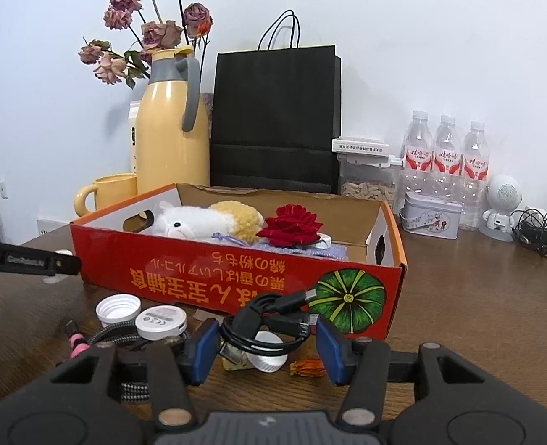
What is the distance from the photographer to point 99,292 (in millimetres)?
290

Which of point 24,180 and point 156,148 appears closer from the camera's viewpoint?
point 156,148

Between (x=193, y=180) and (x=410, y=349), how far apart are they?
0.439 metres

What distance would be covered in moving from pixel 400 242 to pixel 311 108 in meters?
0.374

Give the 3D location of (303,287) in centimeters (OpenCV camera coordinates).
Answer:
(2.3, 4.8, 23.0)

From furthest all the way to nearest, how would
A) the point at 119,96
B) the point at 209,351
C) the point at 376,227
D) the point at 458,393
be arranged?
the point at 119,96 > the point at 376,227 > the point at 209,351 > the point at 458,393

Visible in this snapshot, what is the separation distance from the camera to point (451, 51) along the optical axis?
520 mm

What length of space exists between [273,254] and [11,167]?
1563 millimetres

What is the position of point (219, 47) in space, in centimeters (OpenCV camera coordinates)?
(-13.1, -43.6, 67.8)

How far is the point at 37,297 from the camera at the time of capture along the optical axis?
267 mm

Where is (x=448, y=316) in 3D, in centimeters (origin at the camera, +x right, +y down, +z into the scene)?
(17.7, 9.1, 26.8)

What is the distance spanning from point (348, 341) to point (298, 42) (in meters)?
0.690

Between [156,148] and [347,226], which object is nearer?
[347,226]

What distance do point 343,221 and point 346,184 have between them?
139mm

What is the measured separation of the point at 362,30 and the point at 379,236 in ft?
1.622

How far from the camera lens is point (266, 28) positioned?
633 mm

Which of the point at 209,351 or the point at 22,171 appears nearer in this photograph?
the point at 209,351

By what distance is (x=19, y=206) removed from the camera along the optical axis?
1.138 m

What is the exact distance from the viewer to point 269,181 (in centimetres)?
61.0

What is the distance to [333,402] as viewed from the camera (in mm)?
174

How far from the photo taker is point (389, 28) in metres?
0.551

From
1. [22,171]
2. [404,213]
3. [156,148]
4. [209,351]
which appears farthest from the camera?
[22,171]

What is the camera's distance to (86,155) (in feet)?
2.964
